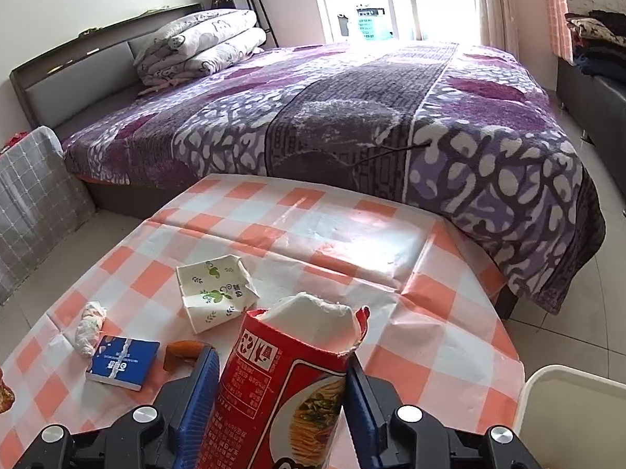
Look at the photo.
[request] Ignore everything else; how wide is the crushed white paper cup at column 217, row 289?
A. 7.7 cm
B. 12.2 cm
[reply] A.
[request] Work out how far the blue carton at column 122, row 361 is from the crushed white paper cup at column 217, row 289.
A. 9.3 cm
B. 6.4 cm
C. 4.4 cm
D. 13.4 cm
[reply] D.
